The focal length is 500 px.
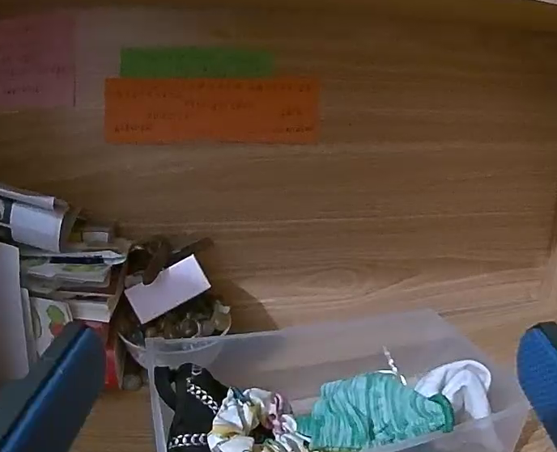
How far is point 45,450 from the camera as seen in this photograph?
0.257 ft

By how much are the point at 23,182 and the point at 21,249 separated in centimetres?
12.6

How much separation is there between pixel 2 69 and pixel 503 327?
60.0cm

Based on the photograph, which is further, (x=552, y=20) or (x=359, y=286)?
(x=359, y=286)

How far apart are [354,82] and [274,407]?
0.310 metres

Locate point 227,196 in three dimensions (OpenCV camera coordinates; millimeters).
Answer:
(-49, -28, 479)

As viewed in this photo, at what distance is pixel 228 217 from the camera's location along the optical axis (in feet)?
1.592

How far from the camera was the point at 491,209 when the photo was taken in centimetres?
53.8

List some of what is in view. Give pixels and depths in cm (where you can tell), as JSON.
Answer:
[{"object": "patterned scrunchie", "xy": [242, 428], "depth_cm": 27.9}, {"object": "clear plastic bin", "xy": [499, 428]}, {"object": "white cloth", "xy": [461, 382], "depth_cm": 31.6}, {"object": "green cloth", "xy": [374, 411], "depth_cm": 29.7}, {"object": "small bowl", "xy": [184, 336]}]

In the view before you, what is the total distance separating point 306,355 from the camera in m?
0.409

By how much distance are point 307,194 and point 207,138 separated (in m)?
0.113

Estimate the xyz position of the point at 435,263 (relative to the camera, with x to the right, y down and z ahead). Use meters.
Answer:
(0.178, 0.044, 0.545)

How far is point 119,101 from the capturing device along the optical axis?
43.1 cm

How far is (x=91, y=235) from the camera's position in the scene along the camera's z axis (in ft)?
1.362

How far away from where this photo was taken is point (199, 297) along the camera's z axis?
1.503ft

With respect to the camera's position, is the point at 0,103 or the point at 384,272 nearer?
the point at 0,103

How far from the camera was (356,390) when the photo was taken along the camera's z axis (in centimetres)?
30.8

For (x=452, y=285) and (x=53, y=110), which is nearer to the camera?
(x=53, y=110)
